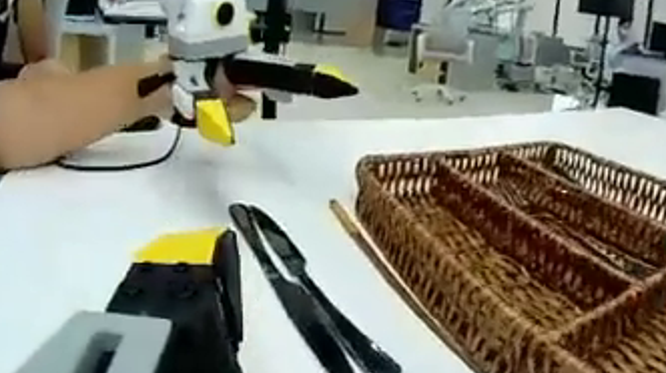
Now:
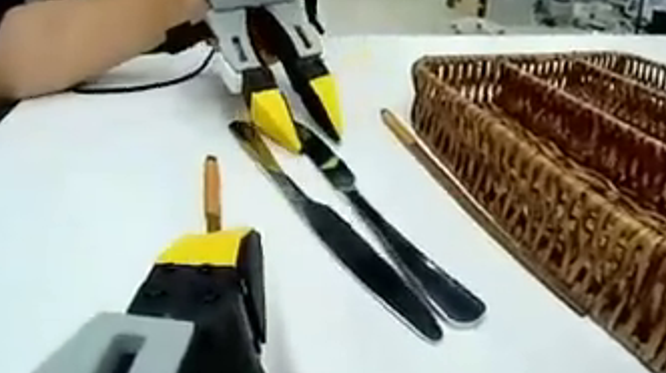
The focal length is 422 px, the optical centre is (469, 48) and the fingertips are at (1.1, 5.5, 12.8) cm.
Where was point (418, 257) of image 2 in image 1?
[349, 327]
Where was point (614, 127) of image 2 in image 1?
[524, 223]
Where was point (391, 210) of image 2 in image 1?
[331, 290]
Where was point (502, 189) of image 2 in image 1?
[423, 276]
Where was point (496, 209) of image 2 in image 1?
[419, 291]
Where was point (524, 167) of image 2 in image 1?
[437, 262]
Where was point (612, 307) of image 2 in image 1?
[502, 372]
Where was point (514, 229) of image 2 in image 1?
[433, 307]
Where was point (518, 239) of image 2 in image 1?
[435, 315]
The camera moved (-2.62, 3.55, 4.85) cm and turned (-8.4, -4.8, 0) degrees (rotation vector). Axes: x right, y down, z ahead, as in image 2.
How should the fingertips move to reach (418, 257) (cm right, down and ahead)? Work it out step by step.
Same point in image 1: (349, 327)
Lens distortion: too large to triangulate
Estimated depth ≈ 18.2 cm
Right of the camera ≈ -2.4 cm
Down from the camera ≈ 10.0 cm
Offset = (right, down, depth) − fingertips = (-2.4, 10.0, 18.2) − (1.1, 5.5, 12.8) = (-3.5, 4.5, 5.4) cm
Between the fingers? no
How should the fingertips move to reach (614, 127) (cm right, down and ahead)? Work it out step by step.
Same point in image 1: (524, 223)
Lens distortion: too large to triangulate
Estimated depth ≈ 25.3 cm
Right of the camera ≈ 9.2 cm
Down from the camera ≈ 5.0 cm
Offset = (right, down, depth) − fingertips = (9.2, 5.0, 25.3) − (1.1, 5.5, 12.8) = (8.1, -0.5, 12.5) cm
Between the fingers? no
